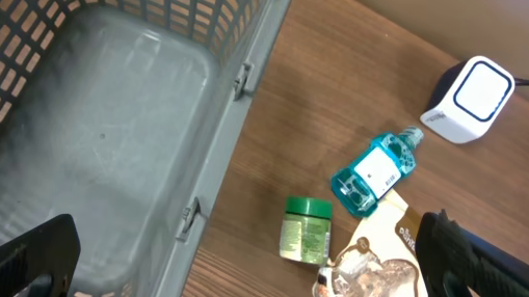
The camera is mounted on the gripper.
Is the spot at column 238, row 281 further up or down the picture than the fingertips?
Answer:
In the picture, the spot at column 238, row 281 appears further down.
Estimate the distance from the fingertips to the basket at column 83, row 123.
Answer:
Estimated at 448 millimetres.
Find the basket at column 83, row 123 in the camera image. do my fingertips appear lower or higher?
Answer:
The fingertips are lower in the camera image.
